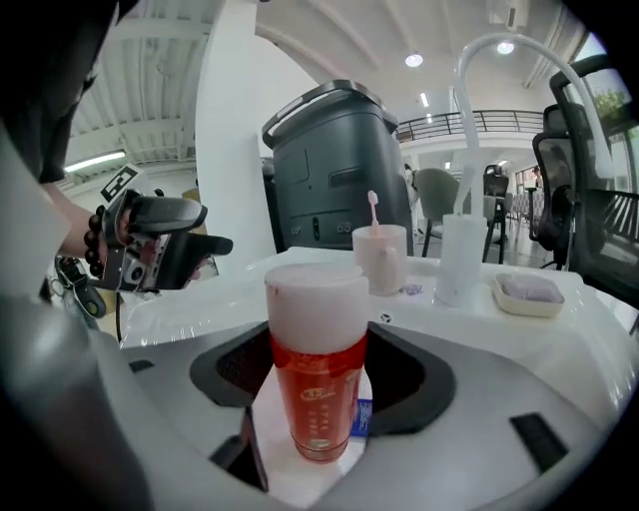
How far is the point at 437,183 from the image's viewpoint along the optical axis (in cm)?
57.4

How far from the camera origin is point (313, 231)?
56.9 centimetres

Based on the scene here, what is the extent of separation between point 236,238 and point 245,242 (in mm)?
39

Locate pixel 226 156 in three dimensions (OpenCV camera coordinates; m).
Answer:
(-0.357, -0.364, 0.465)

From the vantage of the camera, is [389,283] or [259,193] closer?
[389,283]

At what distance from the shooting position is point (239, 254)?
55.5 centimetres

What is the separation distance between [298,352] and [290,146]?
2.185 ft

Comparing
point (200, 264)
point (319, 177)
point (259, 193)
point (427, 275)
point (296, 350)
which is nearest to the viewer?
point (296, 350)

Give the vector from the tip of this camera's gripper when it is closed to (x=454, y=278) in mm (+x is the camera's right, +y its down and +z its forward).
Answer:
(177, -19, 46)

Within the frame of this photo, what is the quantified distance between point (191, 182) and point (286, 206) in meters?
3.992

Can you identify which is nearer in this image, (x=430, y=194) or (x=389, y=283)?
(x=389, y=283)

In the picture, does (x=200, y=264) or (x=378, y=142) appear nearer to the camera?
(x=200, y=264)

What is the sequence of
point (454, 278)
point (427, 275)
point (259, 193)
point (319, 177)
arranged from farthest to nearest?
point (259, 193)
point (319, 177)
point (427, 275)
point (454, 278)

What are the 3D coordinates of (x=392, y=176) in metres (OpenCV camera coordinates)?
(0.229, -0.240, 0.424)

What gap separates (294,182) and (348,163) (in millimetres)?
235

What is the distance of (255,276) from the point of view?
1.031 ft

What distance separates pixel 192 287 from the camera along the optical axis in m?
0.271

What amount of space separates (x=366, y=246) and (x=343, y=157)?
14.45 inches

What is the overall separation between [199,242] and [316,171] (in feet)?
1.446

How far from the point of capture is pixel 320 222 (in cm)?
53.5

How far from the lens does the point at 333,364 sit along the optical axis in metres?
0.062

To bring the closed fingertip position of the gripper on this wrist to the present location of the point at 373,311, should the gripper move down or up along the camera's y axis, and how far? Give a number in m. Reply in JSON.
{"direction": "down", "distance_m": 0.041}

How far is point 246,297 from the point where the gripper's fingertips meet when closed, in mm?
170

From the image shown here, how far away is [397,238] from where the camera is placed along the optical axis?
0.186 metres

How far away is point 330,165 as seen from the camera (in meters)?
0.453

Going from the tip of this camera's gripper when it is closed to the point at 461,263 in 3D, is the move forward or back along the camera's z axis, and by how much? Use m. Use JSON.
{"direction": "forward", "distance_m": 0.037}

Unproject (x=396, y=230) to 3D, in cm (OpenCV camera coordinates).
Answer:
(11.8, -3.4, 21.8)
